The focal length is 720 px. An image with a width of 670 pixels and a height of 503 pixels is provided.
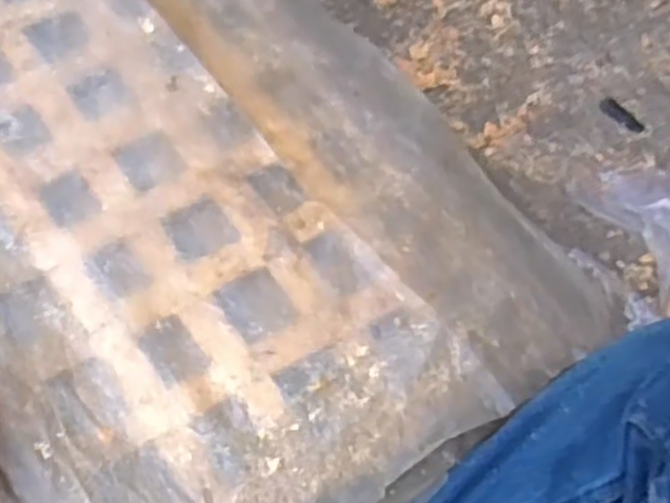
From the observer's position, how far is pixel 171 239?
503mm

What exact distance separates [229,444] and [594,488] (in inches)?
7.90

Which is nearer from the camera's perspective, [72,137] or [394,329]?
[394,329]

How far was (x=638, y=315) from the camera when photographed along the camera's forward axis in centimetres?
58.7

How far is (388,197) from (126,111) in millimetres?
207

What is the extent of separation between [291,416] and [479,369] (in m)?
0.120

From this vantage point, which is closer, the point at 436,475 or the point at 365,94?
the point at 436,475

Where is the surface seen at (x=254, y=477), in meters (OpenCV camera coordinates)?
(-0.048, 0.136, 0.420)

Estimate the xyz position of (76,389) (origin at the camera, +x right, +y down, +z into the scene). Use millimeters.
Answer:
(-164, 87, 434)

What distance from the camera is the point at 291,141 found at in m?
0.554

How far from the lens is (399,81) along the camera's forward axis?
1.881 feet

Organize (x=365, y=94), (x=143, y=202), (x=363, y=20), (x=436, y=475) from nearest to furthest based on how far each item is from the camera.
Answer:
(x=436, y=475), (x=143, y=202), (x=365, y=94), (x=363, y=20)

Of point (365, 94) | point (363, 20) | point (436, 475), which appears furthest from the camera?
point (363, 20)

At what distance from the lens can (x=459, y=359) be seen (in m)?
0.464

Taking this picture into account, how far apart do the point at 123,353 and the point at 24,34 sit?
29.9cm

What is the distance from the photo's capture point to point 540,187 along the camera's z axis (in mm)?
700

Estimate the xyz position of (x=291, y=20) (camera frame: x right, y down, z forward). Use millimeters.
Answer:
(-39, -177, 606)

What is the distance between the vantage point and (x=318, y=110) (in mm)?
564

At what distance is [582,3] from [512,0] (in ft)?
0.240

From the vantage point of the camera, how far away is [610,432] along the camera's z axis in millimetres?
400

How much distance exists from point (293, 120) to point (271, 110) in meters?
0.017

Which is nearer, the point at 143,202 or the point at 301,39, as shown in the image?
the point at 143,202

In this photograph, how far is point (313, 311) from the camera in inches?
18.96
